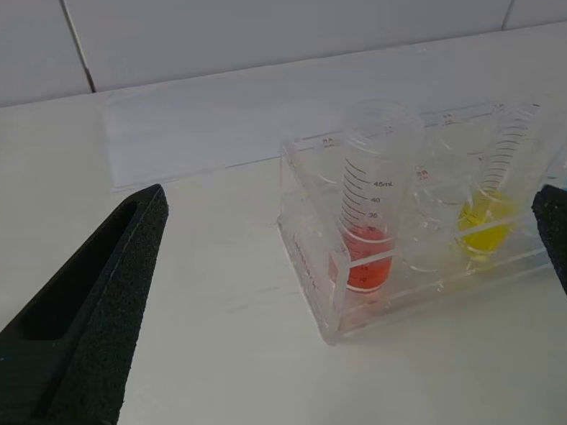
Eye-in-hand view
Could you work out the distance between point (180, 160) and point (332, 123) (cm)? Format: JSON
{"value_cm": 12.0}
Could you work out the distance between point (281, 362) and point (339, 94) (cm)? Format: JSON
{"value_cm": 23.3}
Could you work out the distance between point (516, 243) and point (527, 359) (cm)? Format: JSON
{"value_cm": 7.7}
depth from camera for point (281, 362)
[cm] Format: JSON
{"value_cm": 24.3}
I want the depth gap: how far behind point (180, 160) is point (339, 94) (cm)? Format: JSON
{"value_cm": 5.3}
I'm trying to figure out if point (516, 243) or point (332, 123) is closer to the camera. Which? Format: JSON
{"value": "point (516, 243)"}
